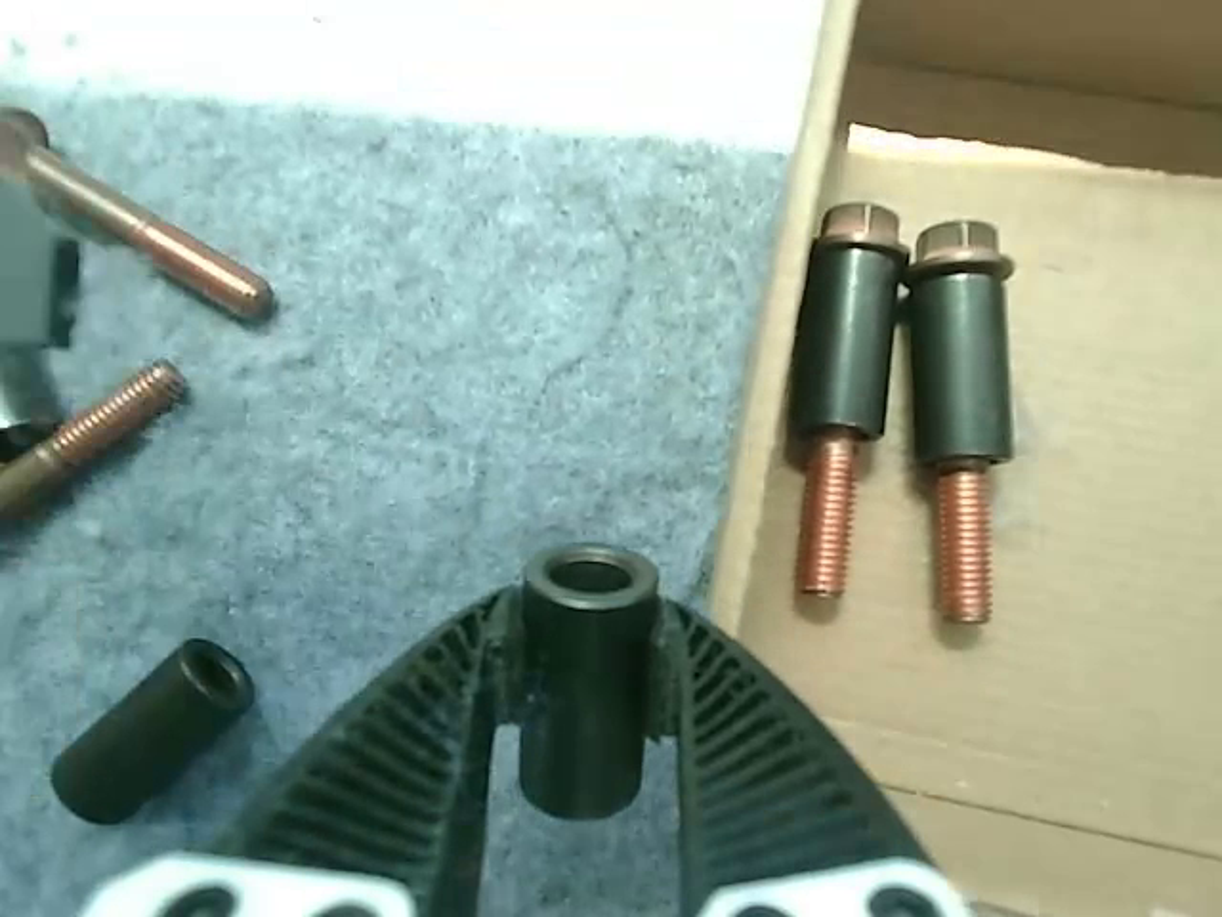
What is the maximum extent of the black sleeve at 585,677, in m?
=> around 0.038 meters
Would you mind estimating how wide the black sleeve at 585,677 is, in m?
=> I'd estimate 0.018 meters.
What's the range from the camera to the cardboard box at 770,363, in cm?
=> That's 12.6 centimeters.
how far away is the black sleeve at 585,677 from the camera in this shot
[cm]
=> I'd estimate 11.4 centimeters.
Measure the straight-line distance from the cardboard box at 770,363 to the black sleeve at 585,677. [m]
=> My estimate is 0.052 meters.
